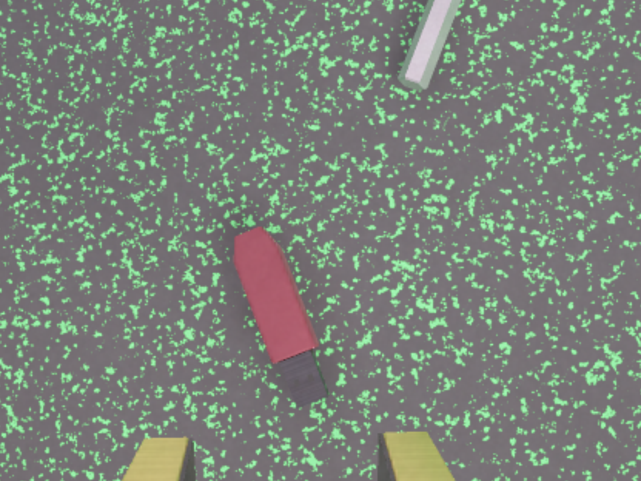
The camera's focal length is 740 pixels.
**Work out how far the plug at (x=279, y=313) is from the camera's viewpoint. I need it in centimetres. Return JSON.**
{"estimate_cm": 17.6}

**Depth to the spot at (x=406, y=150), please. I need it in centimetres. Return JSON.**
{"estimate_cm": 18.8}

**Let me know the depth of the spot at (x=370, y=117). I need it in centimetres. Return JSON.**
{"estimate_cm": 19.0}

**Report the point-to-point distance between the spot at (x=604, y=396) and the plug at (x=279, y=313). I need it in centimetres. Return JSON.**
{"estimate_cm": 8.0}

**Please verify whether the lens is less than 10 centimeters from the spot at (x=610, y=205). Return JSON.**
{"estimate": false}

